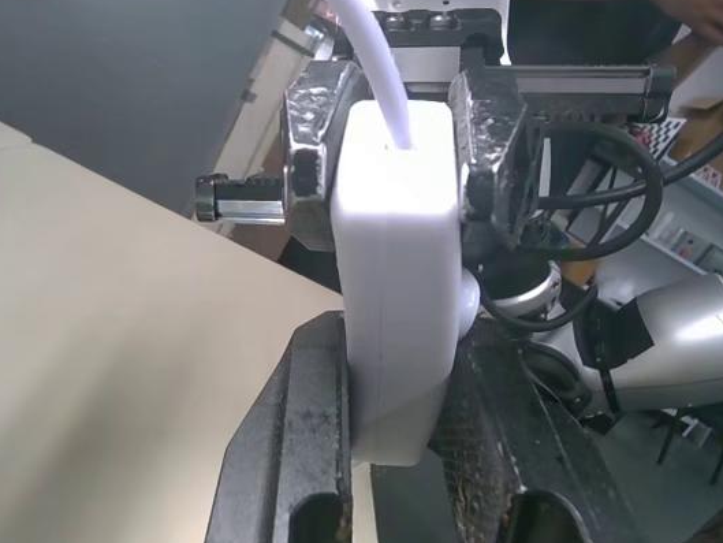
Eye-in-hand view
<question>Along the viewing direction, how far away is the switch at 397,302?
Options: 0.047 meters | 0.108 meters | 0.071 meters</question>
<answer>0.071 meters</answer>
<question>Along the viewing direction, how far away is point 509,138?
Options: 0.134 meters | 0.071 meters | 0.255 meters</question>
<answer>0.071 meters</answer>
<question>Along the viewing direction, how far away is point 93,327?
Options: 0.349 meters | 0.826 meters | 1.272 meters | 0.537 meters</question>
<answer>0.349 meters</answer>
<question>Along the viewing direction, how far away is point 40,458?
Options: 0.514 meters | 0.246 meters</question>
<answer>0.246 meters</answer>
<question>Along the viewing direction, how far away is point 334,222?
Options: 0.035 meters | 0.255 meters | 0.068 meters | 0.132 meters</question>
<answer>0.068 meters</answer>
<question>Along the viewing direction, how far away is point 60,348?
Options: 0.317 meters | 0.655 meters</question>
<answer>0.317 meters</answer>
